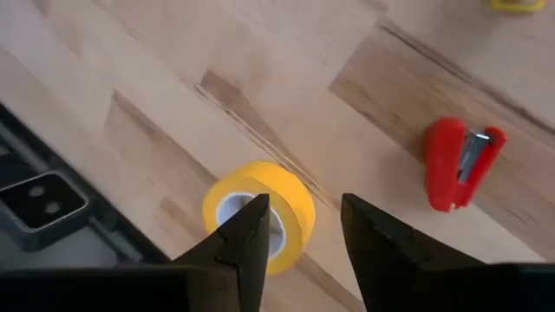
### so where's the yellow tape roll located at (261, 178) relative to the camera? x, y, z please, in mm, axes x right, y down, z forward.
-11, 11, 153

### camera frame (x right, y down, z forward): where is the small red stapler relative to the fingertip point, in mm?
63, -21, 6

